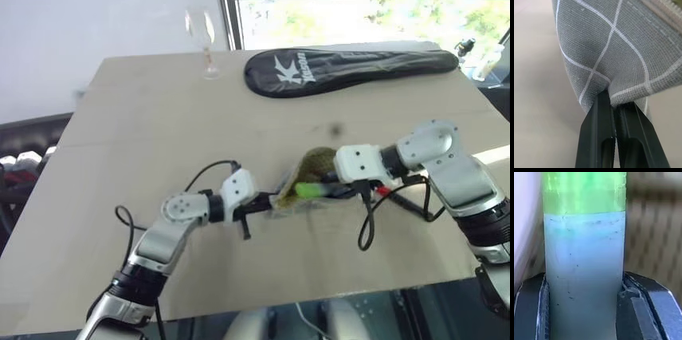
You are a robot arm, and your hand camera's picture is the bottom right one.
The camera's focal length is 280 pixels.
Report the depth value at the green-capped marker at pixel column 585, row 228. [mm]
Along the camera's viewing axis, the green-capped marker at pixel column 585, row 228 is 80 millimeters out.

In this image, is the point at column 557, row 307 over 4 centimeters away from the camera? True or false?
True.

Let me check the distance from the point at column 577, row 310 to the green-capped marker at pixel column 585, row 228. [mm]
Between the point at column 577, row 310 and the green-capped marker at pixel column 585, row 228, the distance is 25 millimeters.

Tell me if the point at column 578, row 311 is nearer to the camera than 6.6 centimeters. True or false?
False.

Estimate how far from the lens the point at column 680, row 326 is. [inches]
The point at column 680, row 326 sits 2.6 inches from the camera.

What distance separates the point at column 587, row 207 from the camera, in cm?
The camera sees the point at column 587, row 207 at a depth of 8.0 centimeters.

